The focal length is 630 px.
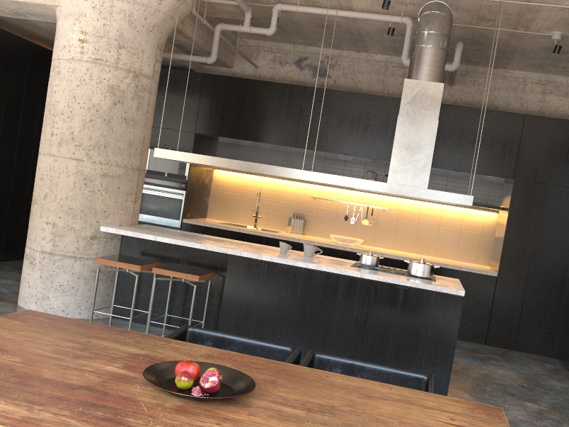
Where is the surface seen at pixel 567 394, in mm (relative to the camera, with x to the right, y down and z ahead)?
(2825, 1811, 6143)

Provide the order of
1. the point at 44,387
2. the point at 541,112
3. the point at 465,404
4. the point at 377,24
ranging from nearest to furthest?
1. the point at 44,387
2. the point at 465,404
3. the point at 377,24
4. the point at 541,112

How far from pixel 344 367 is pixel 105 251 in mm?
3742

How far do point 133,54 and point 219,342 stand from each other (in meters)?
3.80

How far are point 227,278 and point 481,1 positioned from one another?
12.4 feet

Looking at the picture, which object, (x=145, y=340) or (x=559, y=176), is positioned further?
(x=559, y=176)

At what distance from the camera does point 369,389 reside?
278cm

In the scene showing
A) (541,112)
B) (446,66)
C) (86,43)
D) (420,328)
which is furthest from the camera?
(541,112)

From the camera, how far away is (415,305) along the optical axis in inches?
218

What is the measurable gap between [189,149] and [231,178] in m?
1.11

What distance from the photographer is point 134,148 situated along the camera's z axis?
6.47m

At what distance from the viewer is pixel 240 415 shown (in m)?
2.24

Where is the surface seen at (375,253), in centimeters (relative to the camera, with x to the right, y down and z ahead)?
(122, 54, 836)

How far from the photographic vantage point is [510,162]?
7961 mm

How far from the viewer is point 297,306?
5764 mm

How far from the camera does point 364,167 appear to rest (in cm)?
938

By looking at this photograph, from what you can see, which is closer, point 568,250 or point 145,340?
point 145,340

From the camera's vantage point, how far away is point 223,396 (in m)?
2.40

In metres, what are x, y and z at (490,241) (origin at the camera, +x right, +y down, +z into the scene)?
(2.98, 0.41, 8.98)

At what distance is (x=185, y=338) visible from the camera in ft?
11.6

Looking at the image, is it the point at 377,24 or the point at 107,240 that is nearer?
the point at 107,240

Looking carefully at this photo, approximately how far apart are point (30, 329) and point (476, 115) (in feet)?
21.5

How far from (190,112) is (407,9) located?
134 inches
